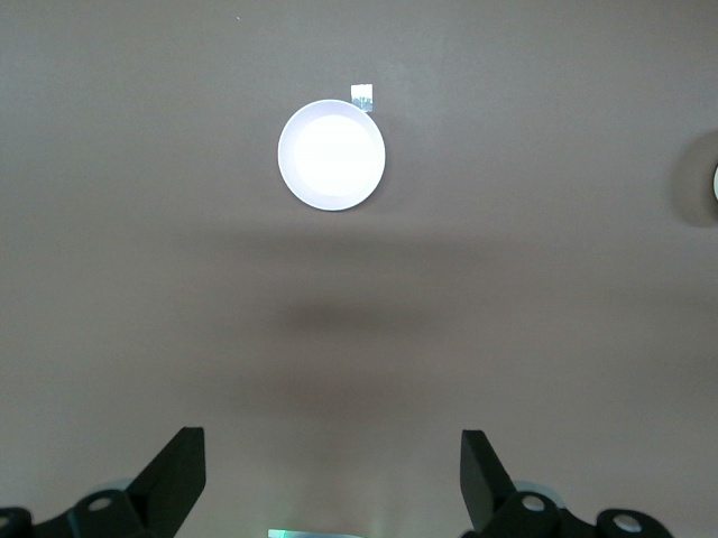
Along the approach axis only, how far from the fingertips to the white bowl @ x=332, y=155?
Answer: The white bowl @ x=332, y=155 is 371mm ahead.
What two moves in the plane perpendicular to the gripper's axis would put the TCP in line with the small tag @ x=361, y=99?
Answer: It's 9mm to the right and 235mm up in the gripper's frame.
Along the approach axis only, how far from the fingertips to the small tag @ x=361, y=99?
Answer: The small tag @ x=361, y=99 is 361mm ahead.
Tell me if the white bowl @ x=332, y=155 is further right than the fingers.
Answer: no
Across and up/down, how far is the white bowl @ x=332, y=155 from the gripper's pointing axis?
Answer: It's 26mm to the left and 172mm up.
